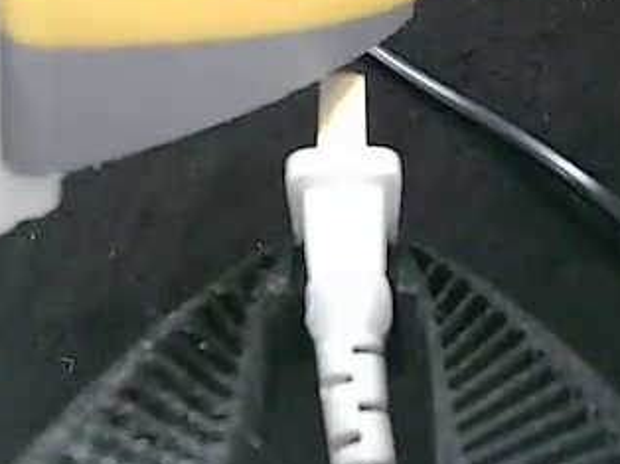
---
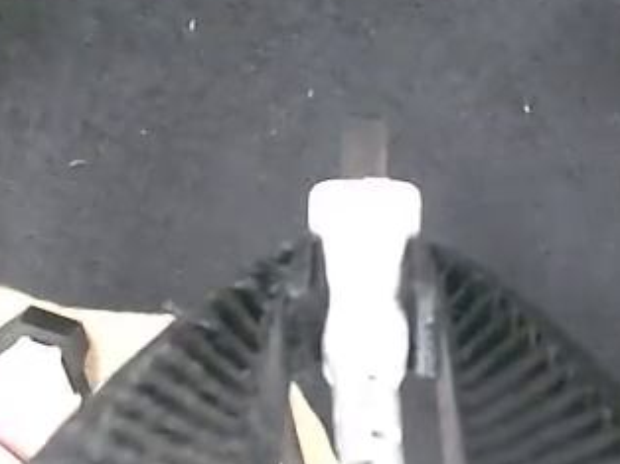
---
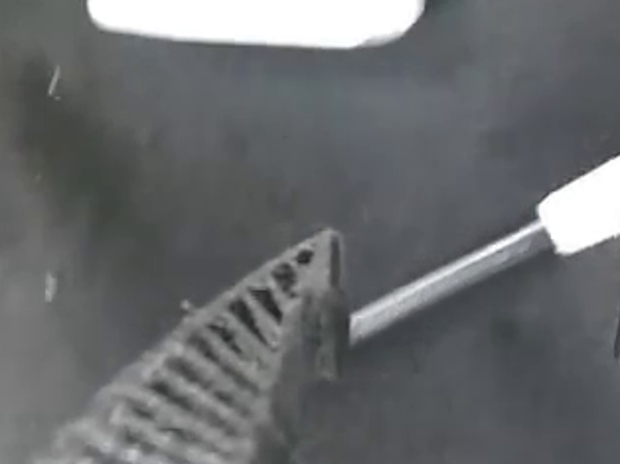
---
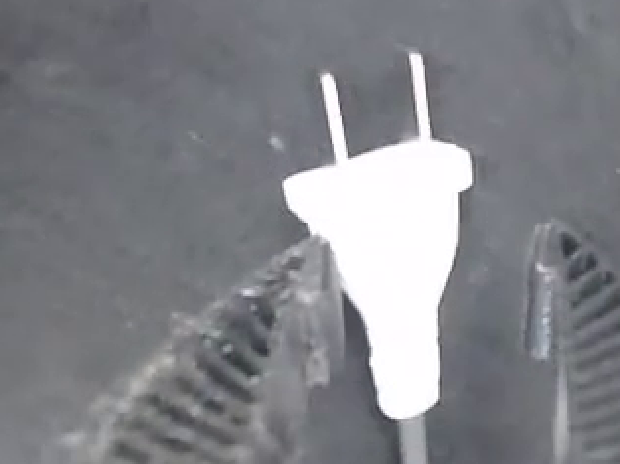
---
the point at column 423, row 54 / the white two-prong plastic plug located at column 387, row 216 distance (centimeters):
2.4
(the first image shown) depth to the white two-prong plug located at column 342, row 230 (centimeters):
11.7
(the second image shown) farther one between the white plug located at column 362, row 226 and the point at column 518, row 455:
white plug located at column 362, row 226
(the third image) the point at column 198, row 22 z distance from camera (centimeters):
13.3
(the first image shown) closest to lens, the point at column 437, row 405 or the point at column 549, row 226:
point at column 437, row 405
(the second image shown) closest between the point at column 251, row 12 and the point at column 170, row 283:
point at column 251, row 12
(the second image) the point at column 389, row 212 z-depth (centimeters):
12.9
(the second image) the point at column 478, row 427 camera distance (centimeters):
9.4
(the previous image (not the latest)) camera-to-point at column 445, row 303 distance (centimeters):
15.1
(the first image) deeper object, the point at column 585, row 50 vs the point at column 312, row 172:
point at column 585, row 50
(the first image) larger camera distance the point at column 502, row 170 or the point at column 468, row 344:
point at column 502, row 170
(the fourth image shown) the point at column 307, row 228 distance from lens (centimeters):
12.6
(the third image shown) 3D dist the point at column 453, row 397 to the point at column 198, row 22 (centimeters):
7.5
